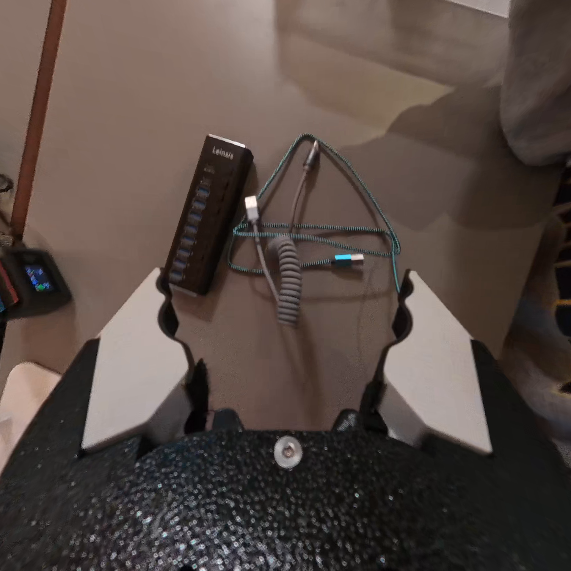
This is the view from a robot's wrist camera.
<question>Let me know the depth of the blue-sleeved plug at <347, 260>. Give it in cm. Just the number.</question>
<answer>25.3</answer>
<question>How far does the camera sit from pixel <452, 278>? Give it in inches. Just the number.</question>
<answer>10.0</answer>
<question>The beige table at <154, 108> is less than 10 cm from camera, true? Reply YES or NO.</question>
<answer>NO</answer>
